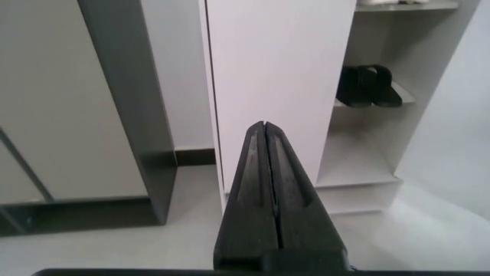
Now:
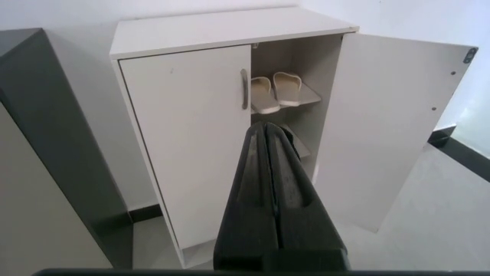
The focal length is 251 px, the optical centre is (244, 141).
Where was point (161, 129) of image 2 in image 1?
out of view
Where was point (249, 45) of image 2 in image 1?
out of view
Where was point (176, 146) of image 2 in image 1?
[256, 21]
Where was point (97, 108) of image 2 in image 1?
[163, 4]
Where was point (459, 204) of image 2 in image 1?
out of view
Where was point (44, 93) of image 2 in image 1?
out of view
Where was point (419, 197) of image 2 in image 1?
out of view
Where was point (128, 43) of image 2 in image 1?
out of view
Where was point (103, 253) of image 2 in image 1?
[140, 170]
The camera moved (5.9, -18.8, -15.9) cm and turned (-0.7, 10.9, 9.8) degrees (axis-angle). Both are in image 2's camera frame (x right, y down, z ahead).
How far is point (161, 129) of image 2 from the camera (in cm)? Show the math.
In image 1: out of view, so can't triangulate
Depth: about 49.2 cm
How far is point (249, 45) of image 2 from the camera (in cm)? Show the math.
In image 1: out of view, so can't triangulate
Depth: about 45.7 cm
